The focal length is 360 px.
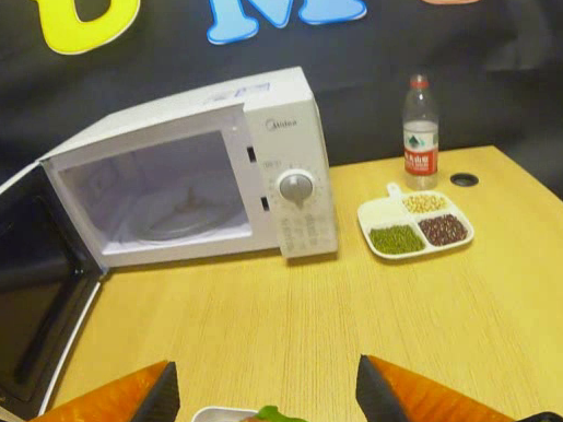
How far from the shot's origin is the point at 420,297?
388mm

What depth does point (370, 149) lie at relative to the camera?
2.522 ft

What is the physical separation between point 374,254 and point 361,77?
44.9 cm

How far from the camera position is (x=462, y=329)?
12.93 inches

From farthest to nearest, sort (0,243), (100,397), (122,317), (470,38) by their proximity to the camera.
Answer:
(470,38)
(122,317)
(0,243)
(100,397)

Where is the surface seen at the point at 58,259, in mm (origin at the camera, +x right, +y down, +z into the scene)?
(-322, 78, 426)

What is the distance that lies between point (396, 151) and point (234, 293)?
1.745 feet

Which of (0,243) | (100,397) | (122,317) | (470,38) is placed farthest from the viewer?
(470,38)

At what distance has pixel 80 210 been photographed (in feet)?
1.554

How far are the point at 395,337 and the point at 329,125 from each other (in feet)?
1.798

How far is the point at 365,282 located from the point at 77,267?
0.427m

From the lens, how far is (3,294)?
0.297 m

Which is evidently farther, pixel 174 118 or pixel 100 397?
pixel 174 118

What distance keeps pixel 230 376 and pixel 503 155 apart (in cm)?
75.8

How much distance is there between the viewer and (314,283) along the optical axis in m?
0.452

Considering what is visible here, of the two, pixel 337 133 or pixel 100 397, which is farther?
pixel 337 133

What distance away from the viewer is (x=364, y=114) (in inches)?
28.71

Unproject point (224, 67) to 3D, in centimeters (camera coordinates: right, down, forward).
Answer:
(-11.9, -35.4, 69.0)

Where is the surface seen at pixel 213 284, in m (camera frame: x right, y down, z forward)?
(-0.097, 0.121, 0.484)

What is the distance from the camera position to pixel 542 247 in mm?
401

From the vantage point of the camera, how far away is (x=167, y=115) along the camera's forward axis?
435mm

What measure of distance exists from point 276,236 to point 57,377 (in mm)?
381

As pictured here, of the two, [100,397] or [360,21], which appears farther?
[360,21]
